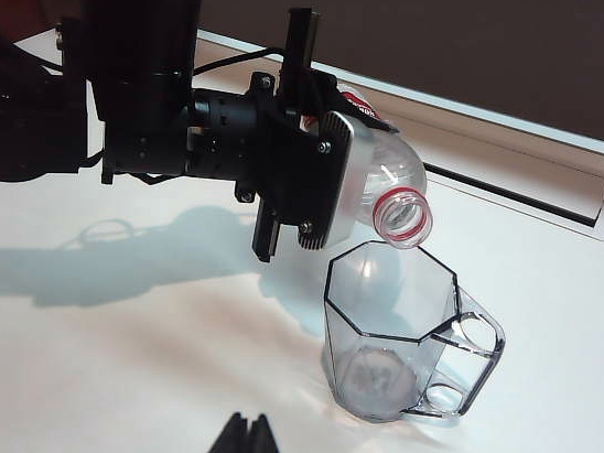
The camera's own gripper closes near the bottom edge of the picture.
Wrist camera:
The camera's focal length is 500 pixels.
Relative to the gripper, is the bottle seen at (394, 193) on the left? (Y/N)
N

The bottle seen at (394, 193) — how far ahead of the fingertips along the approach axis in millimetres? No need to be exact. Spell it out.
one hundred eighty-five millimetres

